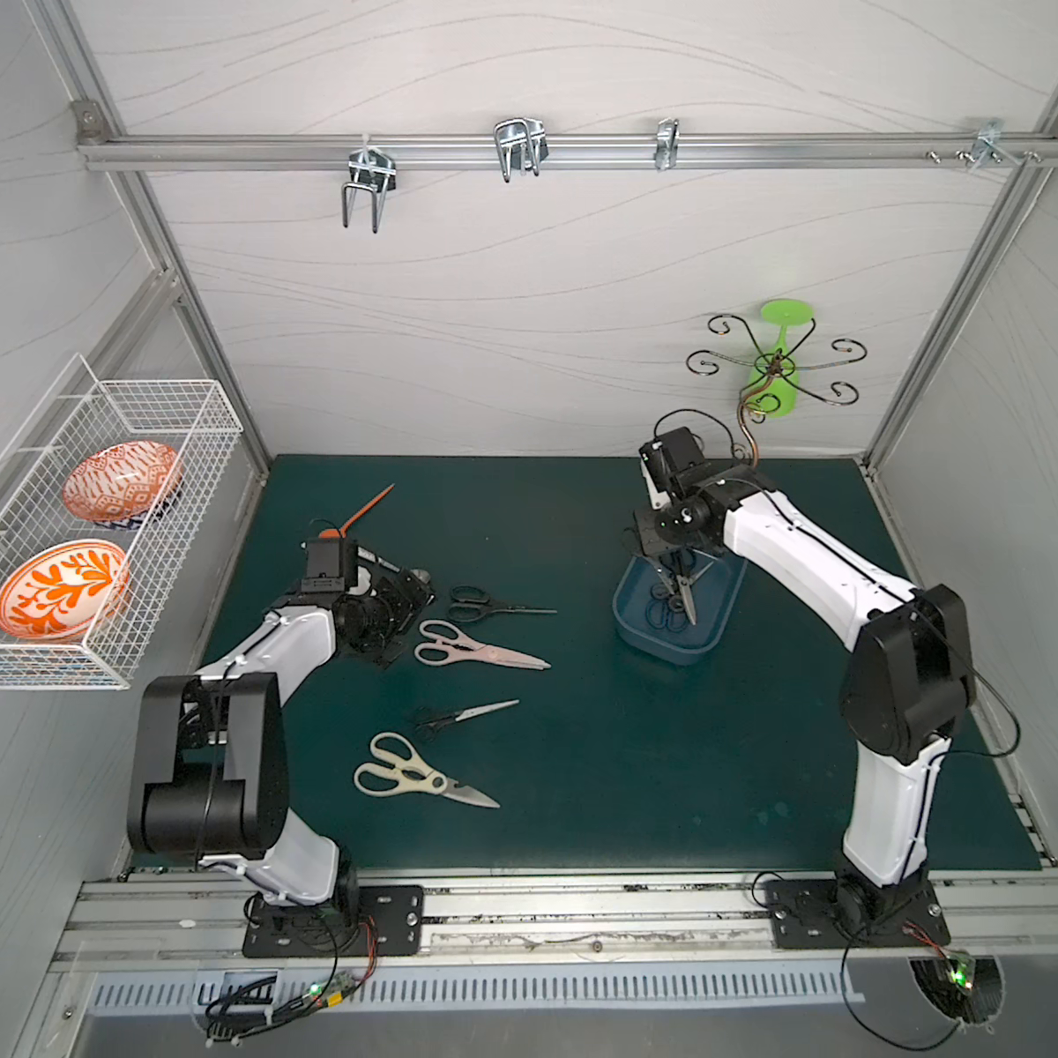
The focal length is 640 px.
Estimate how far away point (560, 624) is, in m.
1.008
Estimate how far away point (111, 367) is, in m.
0.793
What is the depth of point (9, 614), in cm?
59.9
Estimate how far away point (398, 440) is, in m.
1.240
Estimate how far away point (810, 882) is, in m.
0.776
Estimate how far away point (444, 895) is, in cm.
78.2
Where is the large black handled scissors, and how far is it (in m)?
(469, 605), 1.030 m
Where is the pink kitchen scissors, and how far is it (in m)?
(442, 644), 0.984 m
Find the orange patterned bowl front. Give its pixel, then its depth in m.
(63, 591), 0.646 m
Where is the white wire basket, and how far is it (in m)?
(64, 568), 0.648 m
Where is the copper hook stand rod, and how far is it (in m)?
(764, 392), 0.953 m
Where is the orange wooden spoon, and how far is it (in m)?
(369, 506), 1.159 m
